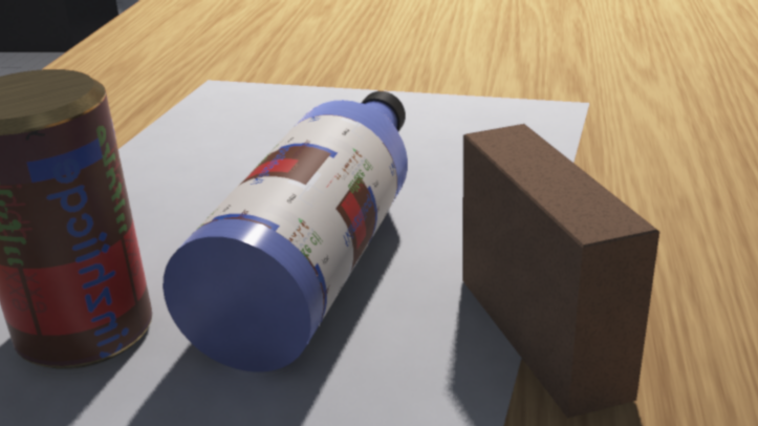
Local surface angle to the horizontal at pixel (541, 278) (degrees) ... 90
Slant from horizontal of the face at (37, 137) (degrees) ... 90
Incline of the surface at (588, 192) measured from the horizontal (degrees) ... 0
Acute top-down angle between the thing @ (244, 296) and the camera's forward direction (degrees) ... 18
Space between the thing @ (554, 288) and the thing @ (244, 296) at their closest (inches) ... 1.7
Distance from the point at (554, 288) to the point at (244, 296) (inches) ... 5.0
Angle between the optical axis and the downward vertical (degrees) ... 62
